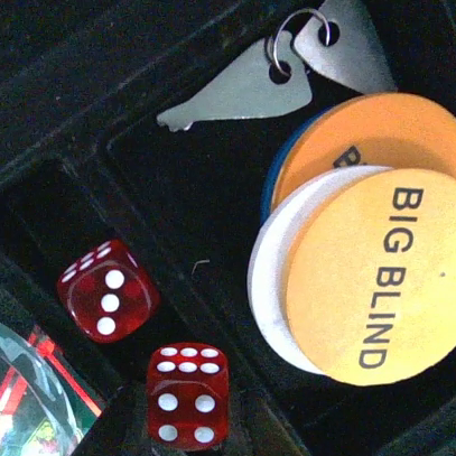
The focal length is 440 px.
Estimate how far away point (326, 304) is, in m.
0.090
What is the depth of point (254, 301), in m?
0.093
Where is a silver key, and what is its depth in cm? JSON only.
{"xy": [242, 92], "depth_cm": 9.5}
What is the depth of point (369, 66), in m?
0.098
